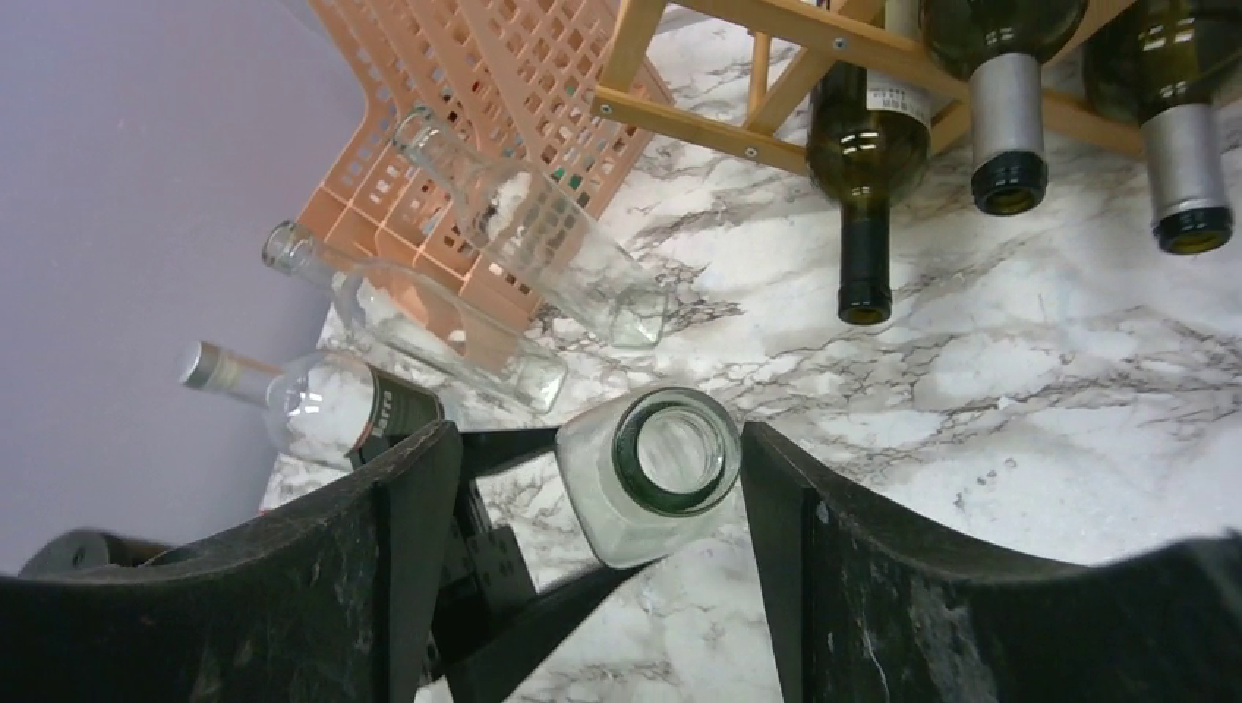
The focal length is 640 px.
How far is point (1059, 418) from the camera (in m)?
0.365
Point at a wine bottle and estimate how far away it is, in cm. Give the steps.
Position in the image: (343, 409)
Endpoints: (290, 455), (324, 352)
Size in pixels = √((324 − 290)² + (455 − 352)²) = 108 px
Actual size ≈ 8.4 cm
Distance from the camera = focal length × actual size / size in pixels = 640 × 8.4 / 108 = 49.8 cm
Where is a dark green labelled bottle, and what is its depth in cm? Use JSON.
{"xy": [989, 37], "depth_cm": 29.6}
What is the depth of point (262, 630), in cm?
6.8
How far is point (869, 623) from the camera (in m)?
0.073
